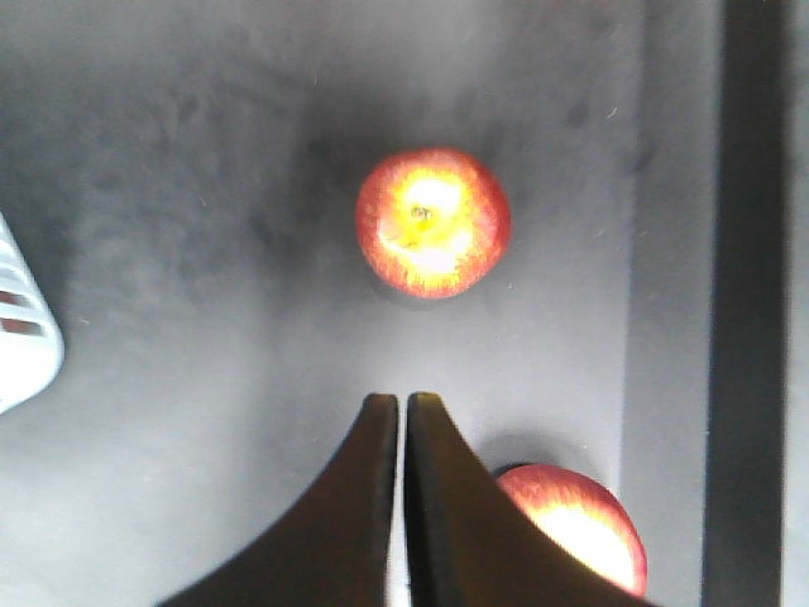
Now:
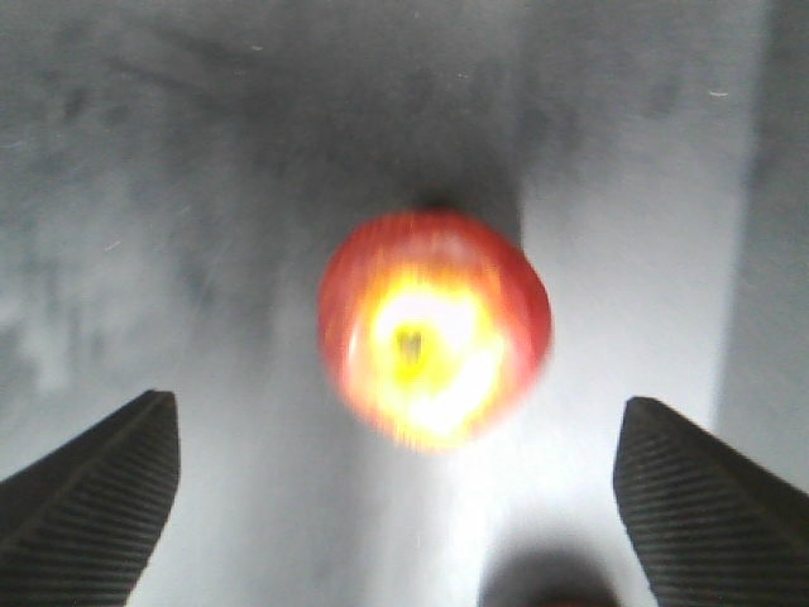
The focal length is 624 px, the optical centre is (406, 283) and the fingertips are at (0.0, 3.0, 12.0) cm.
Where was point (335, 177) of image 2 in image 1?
[362, 159]
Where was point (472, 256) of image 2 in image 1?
[459, 163]
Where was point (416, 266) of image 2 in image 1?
[425, 167]
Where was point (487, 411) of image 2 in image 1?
[471, 260]
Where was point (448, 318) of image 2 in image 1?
[446, 197]
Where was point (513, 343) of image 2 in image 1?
[488, 218]
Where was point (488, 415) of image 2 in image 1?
[472, 266]
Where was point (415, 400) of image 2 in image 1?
[423, 251]
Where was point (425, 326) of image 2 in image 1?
[430, 207]
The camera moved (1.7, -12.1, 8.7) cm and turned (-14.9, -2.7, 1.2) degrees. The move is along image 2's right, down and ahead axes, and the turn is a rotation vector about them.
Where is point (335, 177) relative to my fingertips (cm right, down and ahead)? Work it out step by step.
In image 1: (362, 159)
Lens distortion: small
Without the rotation = (362, 159) rotated by (14.9, 2.7, -1.2) degrees = (384, -22)
Disparity in y = -22 − 177 = -199 px
Pixels from centre = -22 − 283 = -305 px
Depth = (focal length × move down − pixels from centre × move ahead) ÷ disparity = (624 × (-12.1) − (-305) × 8.7) ÷ (-199) = (-7550.4 − (-2653.5)) ÷ (-199) = -4896.9 ÷ (-199) = 24.6 cm
Right of the camera = (x − centre x) × depth ÷ focal length = (335 − 406) × 24.6 ÷ 624 = -2.8 cm
Down from the camera = (y − centre y) × depth ÷ focal length = (177 − 283) × 24.6 ÷ 624 = -4.2 cm
Offset = (right, down, depth) − fingertips = (-2.8, -4.2, 24.6) − (0.0, 3.0, 12.0) = (-2.8, -7.2, 12.6) cm
Is that point where the fingertips would close? no
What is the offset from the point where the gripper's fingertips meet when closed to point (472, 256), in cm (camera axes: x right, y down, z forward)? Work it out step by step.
In image 1: (459, 163)
Lens distortion: small
Without the rotation = (459, 163) rotated by (14.9, 2.7, -1.2) degrees = (491, -21)
Disparity in y = -21 − 256 = -277 px
Pixels from centre = -21 − 283 = -304 px
Depth = (focal length × move down − pixels from centre × move ahead) ÷ disparity = (624 × (-12.1) − (-304) × 8.7) ÷ (-277) = (-7550.4 − (-2644.8)) ÷ (-277) = -4905.6 ÷ (-277) = 17.7 cm
Right of the camera = (x − centre x) × depth ÷ focal length = (472 − 406) × 17.7 ÷ 624 = 1.9 cm
Down from the camera = (y − centre y) × depth ÷ focal length = (256 − 283) × 17.7 ÷ 624 = -0.8 cm
Offset = (right, down, depth) − fingertips = (1.9, -0.8, 17.7) − (0.0, 3.0, 12.0) = (1.9, -3.8, 5.7) cm
Is that point where the fingertips would close? no
